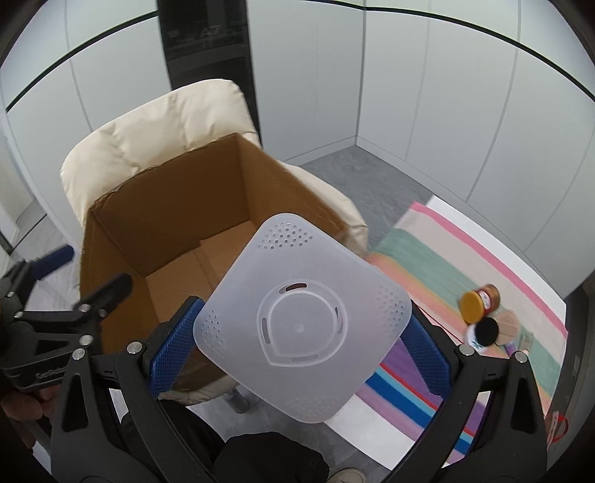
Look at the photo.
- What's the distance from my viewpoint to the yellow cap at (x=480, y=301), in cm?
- About 27.1 centimetres
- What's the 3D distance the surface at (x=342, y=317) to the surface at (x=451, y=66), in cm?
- About 126.9 centimetres
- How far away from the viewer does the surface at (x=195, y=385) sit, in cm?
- About 26.7 centimetres
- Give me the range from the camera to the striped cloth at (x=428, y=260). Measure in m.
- About 0.390 metres
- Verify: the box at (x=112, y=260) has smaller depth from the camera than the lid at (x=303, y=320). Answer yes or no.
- No
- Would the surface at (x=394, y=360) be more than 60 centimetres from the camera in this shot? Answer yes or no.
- No
